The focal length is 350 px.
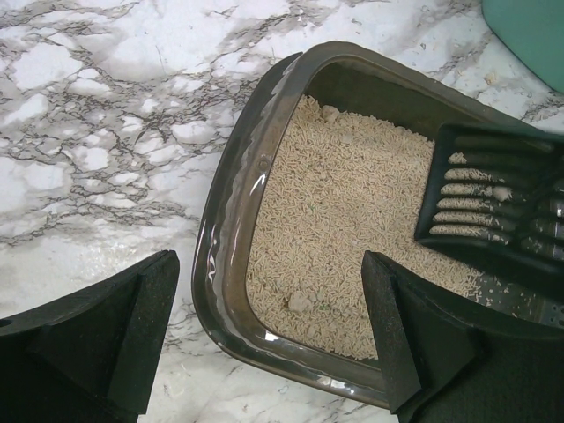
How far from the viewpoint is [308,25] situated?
14.08 inches

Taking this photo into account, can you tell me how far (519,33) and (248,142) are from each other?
34.0cm

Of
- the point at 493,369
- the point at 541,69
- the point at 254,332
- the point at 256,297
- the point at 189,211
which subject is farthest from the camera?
the point at 541,69

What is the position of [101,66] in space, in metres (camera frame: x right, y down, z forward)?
(-0.171, -0.140, 0.320)

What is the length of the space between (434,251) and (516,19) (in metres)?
0.261

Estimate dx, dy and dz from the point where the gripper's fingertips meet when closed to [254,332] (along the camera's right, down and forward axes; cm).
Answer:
(-1.2, 5.1, 5.8)

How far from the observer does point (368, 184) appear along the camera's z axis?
333 millimetres

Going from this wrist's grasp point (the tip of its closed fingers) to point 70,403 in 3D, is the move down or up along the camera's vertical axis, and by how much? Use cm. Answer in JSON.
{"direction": "down", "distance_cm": 2.2}

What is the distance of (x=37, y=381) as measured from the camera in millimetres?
64

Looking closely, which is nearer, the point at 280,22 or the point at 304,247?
the point at 304,247

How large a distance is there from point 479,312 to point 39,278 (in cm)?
33.1

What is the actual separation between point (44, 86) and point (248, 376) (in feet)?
1.049

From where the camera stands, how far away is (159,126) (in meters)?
0.322

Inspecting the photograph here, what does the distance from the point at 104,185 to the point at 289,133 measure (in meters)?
0.172

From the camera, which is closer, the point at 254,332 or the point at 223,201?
the point at 254,332

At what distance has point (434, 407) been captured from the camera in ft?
0.263

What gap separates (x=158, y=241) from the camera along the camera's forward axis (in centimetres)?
30.9

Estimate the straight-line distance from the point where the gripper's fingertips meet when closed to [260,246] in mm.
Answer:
151

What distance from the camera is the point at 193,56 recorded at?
0.335 metres

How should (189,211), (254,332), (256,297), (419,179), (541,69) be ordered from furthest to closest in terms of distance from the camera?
(541,69), (419,179), (189,211), (256,297), (254,332)

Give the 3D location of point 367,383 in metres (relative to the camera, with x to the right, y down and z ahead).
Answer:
(0.057, 0.116, 0.238)

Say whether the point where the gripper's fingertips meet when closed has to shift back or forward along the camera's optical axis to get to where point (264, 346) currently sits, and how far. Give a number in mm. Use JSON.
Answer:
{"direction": "forward", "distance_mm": 59}

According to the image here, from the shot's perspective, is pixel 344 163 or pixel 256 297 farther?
pixel 344 163

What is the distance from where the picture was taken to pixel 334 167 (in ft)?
1.087

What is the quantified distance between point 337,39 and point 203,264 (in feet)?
0.900

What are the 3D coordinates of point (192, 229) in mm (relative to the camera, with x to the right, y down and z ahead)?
(-84, 13, 315)

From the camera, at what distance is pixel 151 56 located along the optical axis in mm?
328
